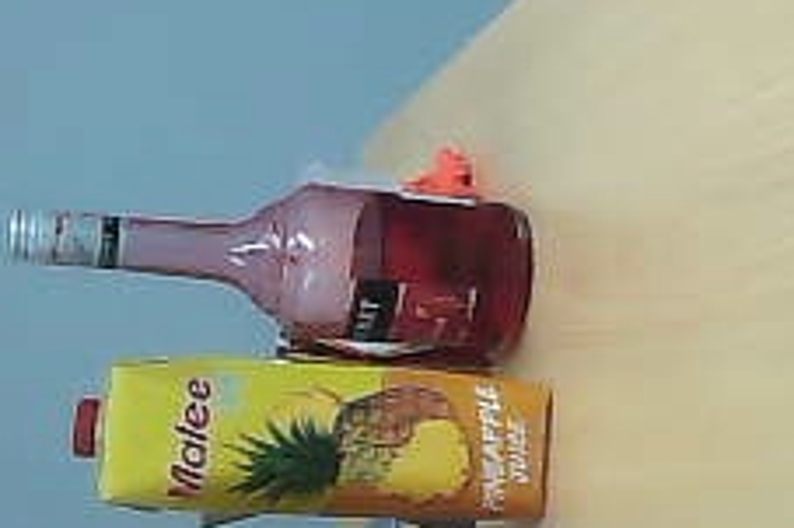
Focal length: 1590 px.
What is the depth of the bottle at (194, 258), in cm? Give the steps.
Real size ≈ 28.3 cm
Edge pixels: (13, 243), (529, 286)
Apparent size = √((529 − 13)² + (286 − 243)²) = 518 px
Depth = focal length × real size / apparent size = 1590 × 28.3 / 518 = 86.9 cm
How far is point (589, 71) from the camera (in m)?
0.853
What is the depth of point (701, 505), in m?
0.667
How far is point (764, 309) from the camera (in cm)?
62.6
